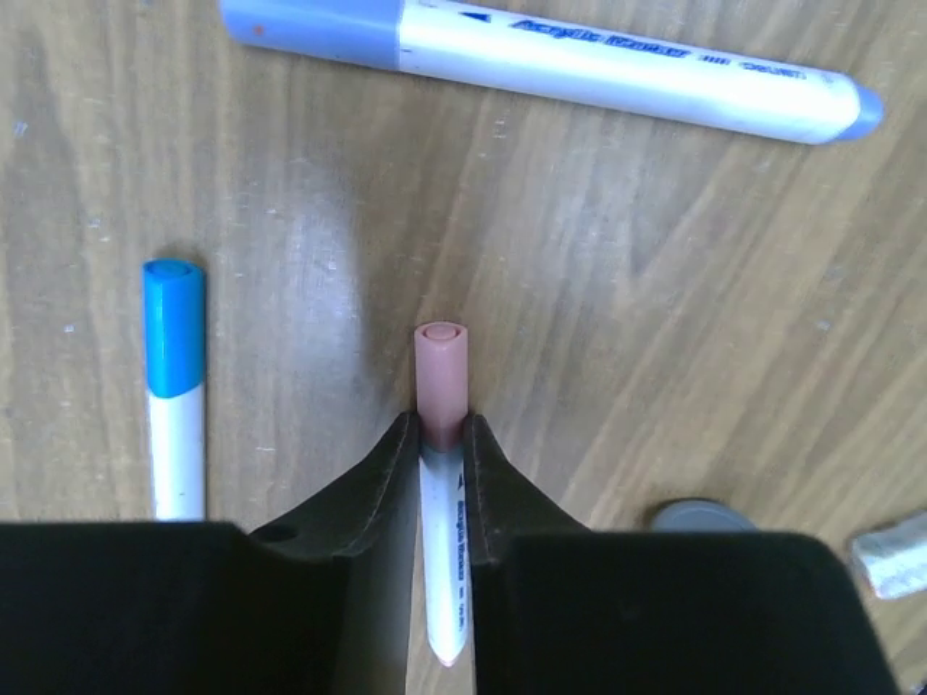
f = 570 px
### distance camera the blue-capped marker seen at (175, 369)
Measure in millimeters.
131 mm

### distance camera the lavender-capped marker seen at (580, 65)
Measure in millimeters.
102 mm

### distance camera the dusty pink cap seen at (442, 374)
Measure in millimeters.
133 mm

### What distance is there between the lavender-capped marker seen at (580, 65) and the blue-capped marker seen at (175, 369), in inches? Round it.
4 in

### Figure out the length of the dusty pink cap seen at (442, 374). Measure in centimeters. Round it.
3 cm

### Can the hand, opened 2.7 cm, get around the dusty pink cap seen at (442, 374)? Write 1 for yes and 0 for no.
1

